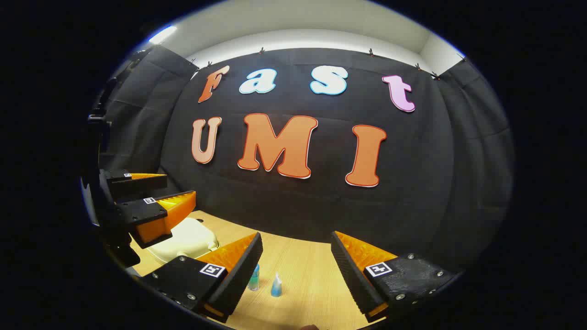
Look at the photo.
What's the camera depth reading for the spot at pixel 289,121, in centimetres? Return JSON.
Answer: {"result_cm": 57.6}
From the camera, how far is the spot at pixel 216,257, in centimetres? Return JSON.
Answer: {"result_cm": 8.7}
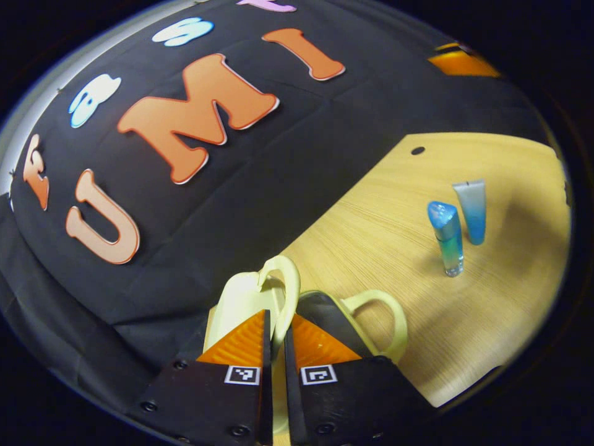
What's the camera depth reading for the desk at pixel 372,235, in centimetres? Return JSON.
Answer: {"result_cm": 46.1}
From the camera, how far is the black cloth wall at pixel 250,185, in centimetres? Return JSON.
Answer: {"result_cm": 53.7}
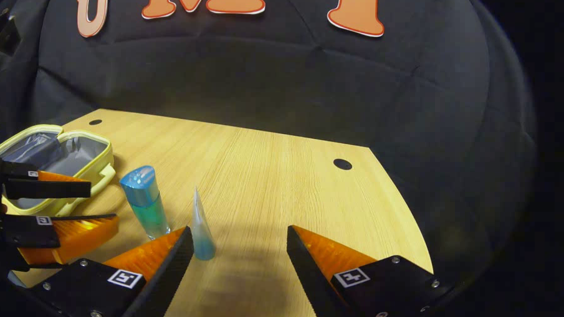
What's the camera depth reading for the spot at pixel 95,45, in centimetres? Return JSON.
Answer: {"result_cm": 38.1}
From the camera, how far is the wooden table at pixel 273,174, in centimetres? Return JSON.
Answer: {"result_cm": 44.3}
